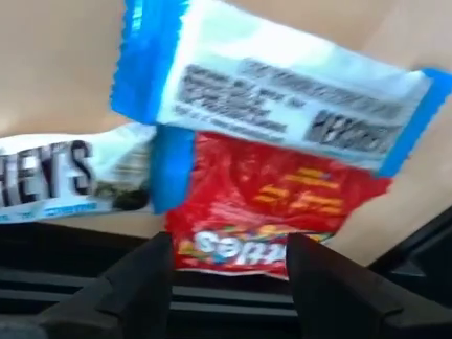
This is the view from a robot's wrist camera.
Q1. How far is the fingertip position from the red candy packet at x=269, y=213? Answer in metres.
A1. 0.016 metres.

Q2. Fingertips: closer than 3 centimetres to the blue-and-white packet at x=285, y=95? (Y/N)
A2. N.

